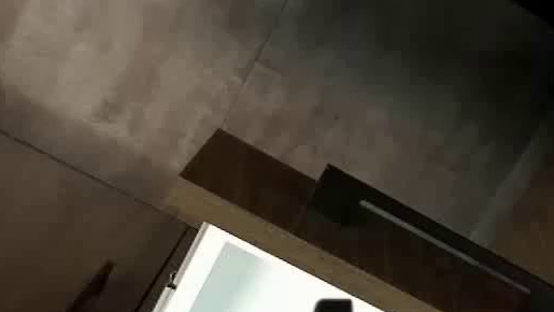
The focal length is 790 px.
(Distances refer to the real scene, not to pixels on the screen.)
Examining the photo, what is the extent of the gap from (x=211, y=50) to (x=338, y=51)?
19.9 centimetres

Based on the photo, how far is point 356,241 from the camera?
1.805 feet

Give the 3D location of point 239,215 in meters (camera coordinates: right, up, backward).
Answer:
(-0.023, -0.038, -0.503)

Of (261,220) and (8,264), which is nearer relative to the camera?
(261,220)

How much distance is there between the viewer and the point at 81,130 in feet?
4.478

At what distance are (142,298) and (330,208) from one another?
50.8 centimetres

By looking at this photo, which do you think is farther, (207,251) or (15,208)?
(15,208)

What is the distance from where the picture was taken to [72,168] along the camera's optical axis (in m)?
1.344

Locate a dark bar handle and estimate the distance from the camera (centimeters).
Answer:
(442, 249), 61.1 centimeters

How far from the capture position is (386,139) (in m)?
1.316

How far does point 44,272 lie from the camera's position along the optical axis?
0.966m

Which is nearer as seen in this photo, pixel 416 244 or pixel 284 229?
pixel 284 229

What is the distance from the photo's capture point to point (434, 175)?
1.324 metres

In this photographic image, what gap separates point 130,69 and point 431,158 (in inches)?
19.78

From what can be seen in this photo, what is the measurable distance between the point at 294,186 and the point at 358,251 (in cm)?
8.2

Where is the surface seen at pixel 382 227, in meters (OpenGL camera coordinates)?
(0.079, -0.054, -0.593)

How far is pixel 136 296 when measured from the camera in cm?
100.4

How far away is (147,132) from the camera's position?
1.354m
